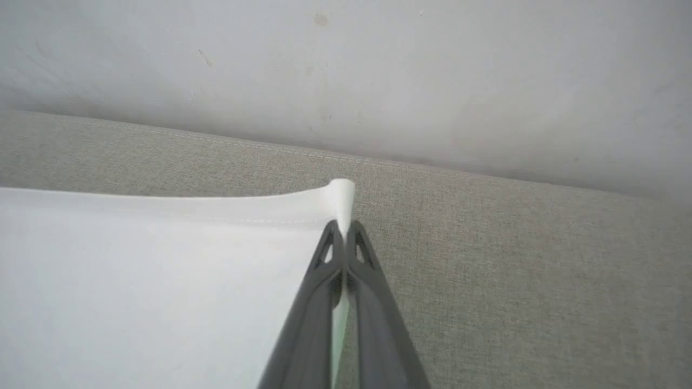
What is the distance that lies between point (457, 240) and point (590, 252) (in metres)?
0.094

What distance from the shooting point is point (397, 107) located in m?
0.257

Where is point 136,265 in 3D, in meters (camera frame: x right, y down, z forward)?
(-0.137, 0.048, 0.173)

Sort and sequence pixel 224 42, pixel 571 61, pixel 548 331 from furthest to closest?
pixel 224 42 → pixel 571 61 → pixel 548 331

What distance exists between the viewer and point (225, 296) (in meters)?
0.163

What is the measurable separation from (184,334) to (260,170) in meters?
0.124

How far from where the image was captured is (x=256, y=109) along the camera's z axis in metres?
0.301

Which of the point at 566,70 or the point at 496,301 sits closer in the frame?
the point at 496,301

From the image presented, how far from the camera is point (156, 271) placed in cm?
17.1

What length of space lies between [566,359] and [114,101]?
0.523 meters

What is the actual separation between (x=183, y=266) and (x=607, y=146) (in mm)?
378

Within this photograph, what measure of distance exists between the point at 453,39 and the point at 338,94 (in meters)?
0.111

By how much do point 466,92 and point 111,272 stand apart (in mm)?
297

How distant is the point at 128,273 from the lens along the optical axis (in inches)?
6.71

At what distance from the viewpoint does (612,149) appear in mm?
248

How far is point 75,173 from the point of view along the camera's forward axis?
22.3cm

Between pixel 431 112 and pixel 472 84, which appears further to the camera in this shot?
pixel 431 112

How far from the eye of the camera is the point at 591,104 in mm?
210

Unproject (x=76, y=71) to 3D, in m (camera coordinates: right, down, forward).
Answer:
(-0.318, -0.145, 0.303)

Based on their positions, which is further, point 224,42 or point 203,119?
point 203,119

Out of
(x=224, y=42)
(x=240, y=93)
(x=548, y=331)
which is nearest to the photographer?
(x=548, y=331)

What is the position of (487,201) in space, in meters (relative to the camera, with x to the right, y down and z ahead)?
(0.111, 0.006, 0.204)

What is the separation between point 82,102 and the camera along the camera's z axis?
0.365 meters
